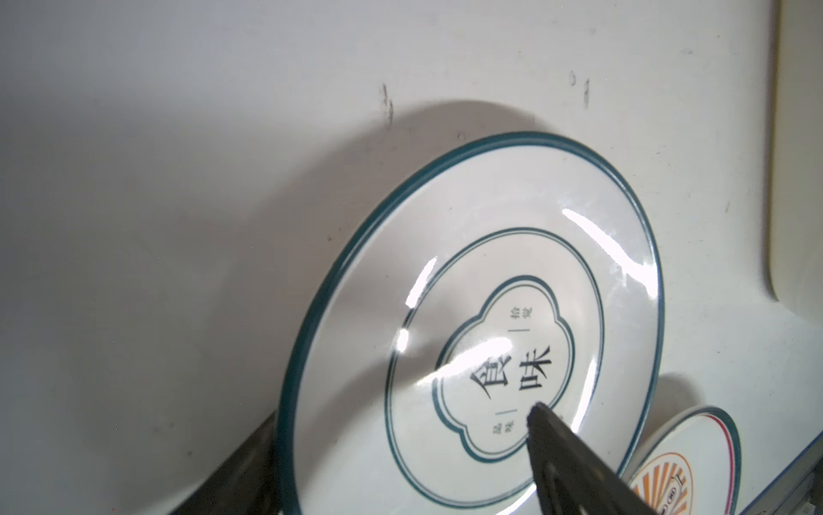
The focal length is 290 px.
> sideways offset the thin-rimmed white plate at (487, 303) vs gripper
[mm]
32 millimetres right
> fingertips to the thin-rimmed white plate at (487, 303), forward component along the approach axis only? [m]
0.031 metres
